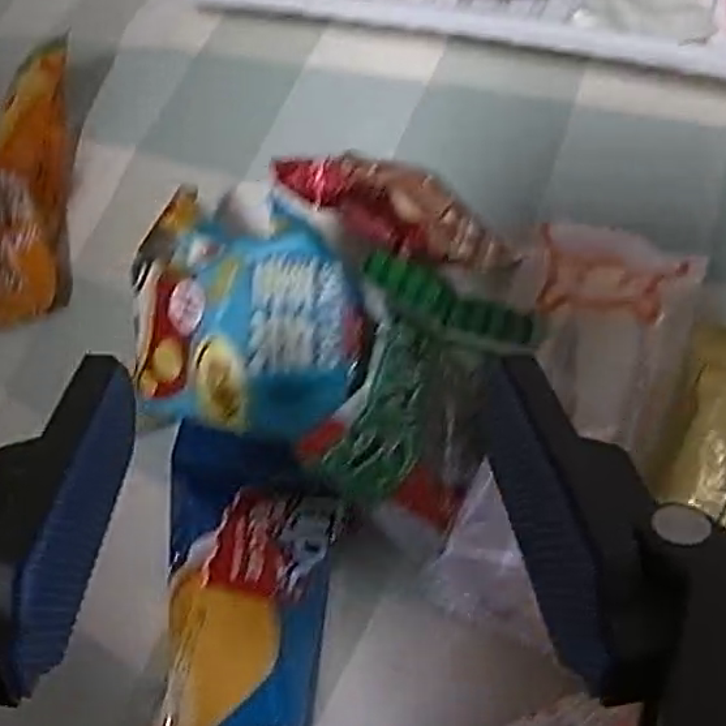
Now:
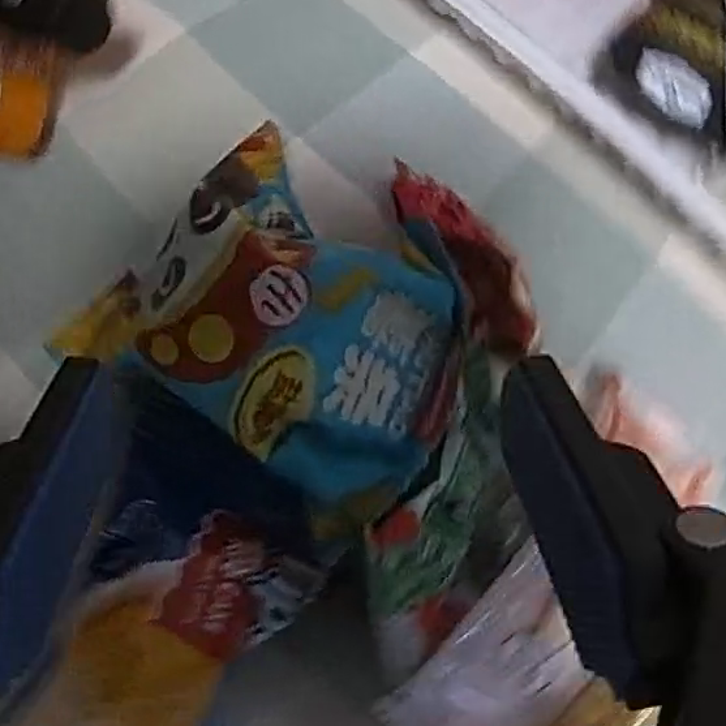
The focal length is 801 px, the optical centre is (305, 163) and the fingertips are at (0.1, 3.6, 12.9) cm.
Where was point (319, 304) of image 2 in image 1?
[213, 298]
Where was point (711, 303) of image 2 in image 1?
[649, 109]
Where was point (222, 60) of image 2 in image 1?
[167, 157]
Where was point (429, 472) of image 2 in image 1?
[357, 382]
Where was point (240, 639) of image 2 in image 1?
[281, 577]
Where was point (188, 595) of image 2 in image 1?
[229, 555]
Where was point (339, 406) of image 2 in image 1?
[265, 364]
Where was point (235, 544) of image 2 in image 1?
[259, 505]
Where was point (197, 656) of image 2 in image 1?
[252, 602]
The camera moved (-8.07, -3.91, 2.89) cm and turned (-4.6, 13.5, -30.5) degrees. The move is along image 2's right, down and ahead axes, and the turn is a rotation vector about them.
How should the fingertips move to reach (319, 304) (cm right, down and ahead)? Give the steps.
Same point in image 1: (213, 298)
Lens distortion: small
Without the rotation = (213, 298) rotated by (4.6, -13.5, 30.5) degrees = (-20, 122)
Parallax in x = -20 - 319 = -339 px
Pixels from centre = -20 - 305 = -325 px
Depth = (focal length · move right - pixels from centre · move ahead) / parallax = (801 · (-8.07) - (-325) · 2.89) / (-339) = (-6464.07 - (-939.25)) / (-339) = -5524.82 / (-339) = 16.3 cm
Right of the camera = (x - centre x) · depth / focal length = (319 - 305) · 16.3 / 801 = 0.3 cm
Down from the camera = (y - centre y) · depth / focal length = (304 - 163) · 16.3 / 801 = 2.9 cm
From the fingertips = (right, down, depth) - fingertips = (0.3, 2.9, 16.3) - (0.1, 3.6, 12.9) = (0.2, -0.7, 3.4) cm
If I closed now, would that point be between the fingertips? no
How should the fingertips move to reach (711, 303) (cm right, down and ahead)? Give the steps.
Same point in image 1: (649, 109)
Lens distortion: too large to triangulate
Depth by eye ≈ 23.6 cm
Right of the camera ≈ 13.3 cm
Down from the camera ≈ 4.6 cm
From the fingertips = (right, down, depth) - fingertips = (13.3, 4.6, 23.6) - (0.1, 3.6, 12.9) = (13.2, 1.0, 10.7) cm
If I closed now, would that point be between the fingertips? no
